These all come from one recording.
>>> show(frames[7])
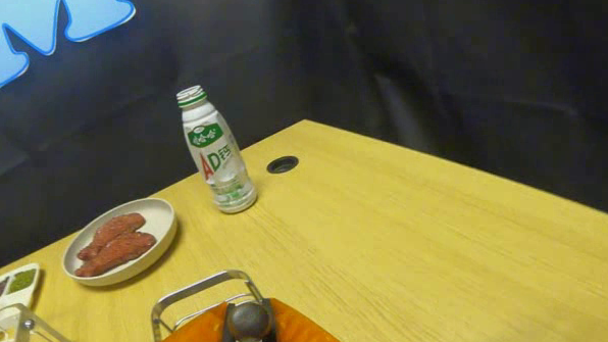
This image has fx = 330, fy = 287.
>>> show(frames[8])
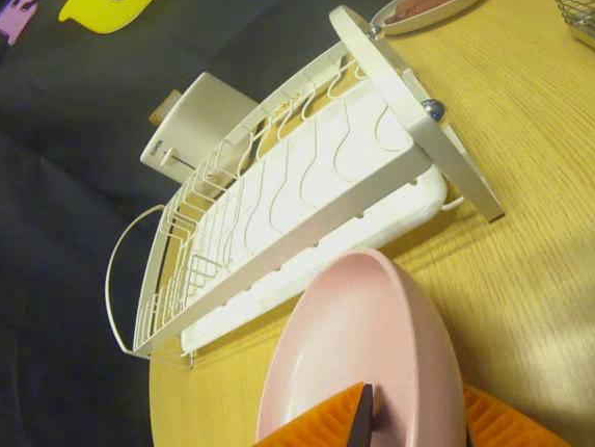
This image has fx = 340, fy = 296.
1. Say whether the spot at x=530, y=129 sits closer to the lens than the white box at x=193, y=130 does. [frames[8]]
Yes
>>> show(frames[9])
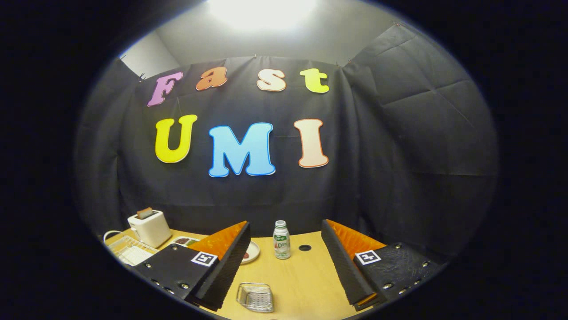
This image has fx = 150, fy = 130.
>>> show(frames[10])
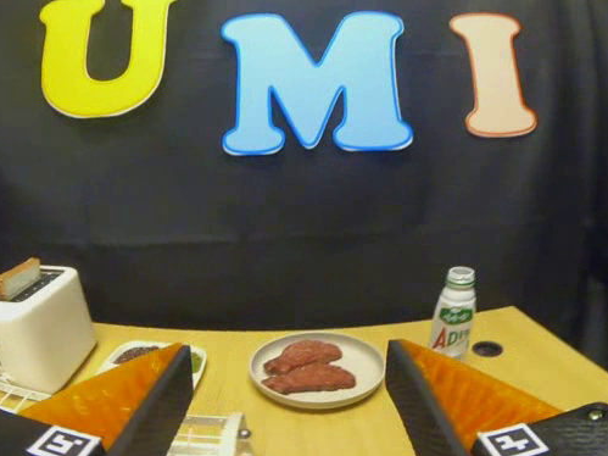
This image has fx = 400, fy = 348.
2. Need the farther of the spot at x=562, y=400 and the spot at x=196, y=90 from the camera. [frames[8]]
The spot at x=196, y=90, it's more distant.
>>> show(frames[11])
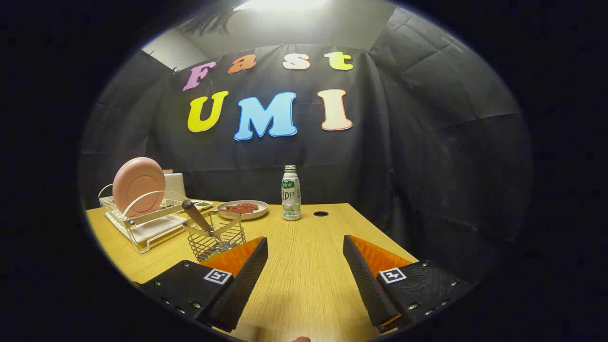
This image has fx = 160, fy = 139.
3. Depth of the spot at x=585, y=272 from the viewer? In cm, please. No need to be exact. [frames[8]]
Estimated at 11 cm.
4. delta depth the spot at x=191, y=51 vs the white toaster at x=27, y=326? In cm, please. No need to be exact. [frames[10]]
About 24 cm.
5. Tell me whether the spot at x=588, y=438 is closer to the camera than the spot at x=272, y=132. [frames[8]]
Yes
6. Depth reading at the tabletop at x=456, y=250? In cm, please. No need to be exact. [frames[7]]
27 cm or so.
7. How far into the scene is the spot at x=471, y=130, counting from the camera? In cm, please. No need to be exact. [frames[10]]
71 cm from the camera.
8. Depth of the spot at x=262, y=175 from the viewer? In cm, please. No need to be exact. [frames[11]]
I'd estimate 75 cm.
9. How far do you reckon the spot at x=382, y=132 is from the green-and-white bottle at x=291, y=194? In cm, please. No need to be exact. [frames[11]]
That's roughly 63 cm.
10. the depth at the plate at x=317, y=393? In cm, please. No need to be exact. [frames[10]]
Somewhere near 50 cm.
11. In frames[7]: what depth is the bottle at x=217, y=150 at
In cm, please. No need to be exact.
40 cm from the camera.
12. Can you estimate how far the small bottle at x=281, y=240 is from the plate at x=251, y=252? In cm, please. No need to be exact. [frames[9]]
That's roughly 18 cm.
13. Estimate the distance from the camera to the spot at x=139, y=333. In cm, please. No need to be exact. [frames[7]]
It's about 27 cm away.
